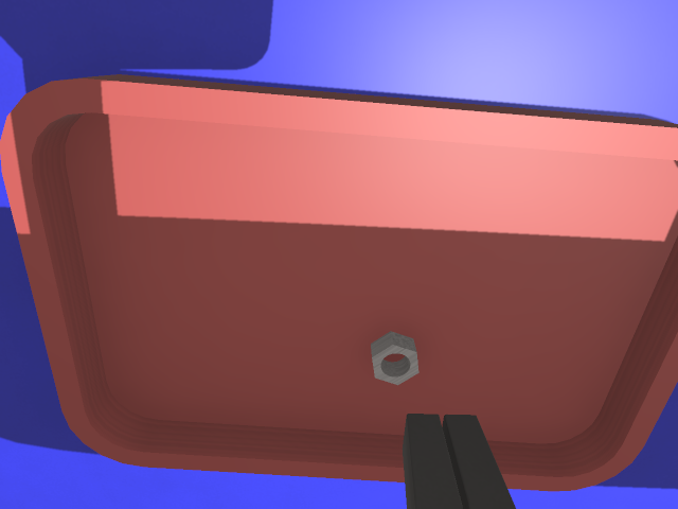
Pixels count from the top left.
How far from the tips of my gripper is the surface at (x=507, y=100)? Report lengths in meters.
That's about 0.079 meters.
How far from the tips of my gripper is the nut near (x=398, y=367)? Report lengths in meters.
That's about 0.036 meters.
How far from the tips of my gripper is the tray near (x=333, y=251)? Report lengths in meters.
That's about 0.051 meters.
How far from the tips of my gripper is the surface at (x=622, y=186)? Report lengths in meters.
That's about 0.076 meters.
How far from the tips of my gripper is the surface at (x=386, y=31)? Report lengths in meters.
That's about 0.090 meters.
